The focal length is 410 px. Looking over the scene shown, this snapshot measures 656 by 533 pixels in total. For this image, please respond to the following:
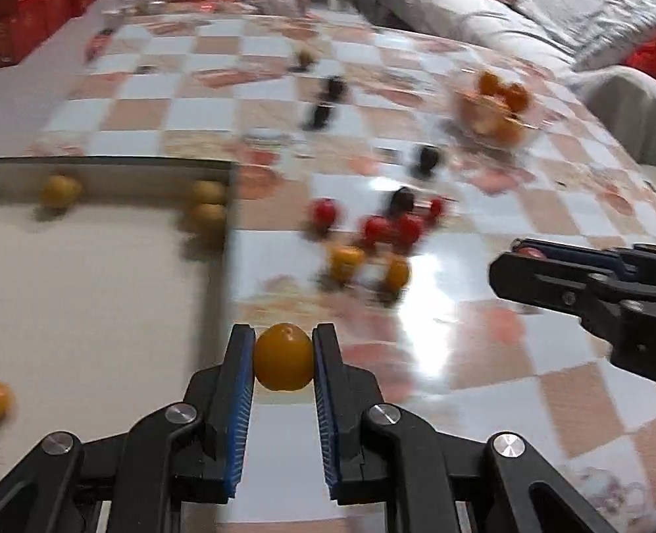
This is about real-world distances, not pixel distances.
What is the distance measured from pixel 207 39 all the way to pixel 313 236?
1.249 feet

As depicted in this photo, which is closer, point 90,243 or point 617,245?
point 90,243

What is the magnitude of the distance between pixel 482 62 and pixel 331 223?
498 millimetres

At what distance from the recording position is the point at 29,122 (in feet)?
3.802

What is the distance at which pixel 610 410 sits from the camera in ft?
0.725

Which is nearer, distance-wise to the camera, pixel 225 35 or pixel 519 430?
pixel 519 430

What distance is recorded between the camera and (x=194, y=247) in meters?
0.249

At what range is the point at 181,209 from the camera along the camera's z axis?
0.878 feet

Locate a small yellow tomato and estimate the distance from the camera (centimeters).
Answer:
[284,355], 11.1 centimeters

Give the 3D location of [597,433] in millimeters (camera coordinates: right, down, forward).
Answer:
(179, 113, 208)

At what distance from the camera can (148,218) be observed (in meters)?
0.257

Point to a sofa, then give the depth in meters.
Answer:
(577,0), 1.289 meters

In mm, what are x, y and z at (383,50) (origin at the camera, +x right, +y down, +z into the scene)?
(87, -311, 527)

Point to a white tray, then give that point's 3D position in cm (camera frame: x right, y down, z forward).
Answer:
(83, 309), at (-13.9, 2.8, 20.3)

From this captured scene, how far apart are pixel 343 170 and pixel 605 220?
0.290 m

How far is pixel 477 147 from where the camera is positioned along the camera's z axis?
0.397 m

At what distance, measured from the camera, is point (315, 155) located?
339mm

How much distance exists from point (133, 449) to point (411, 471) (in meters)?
0.051

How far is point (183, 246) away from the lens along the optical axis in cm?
24.7

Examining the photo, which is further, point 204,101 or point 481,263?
point 204,101
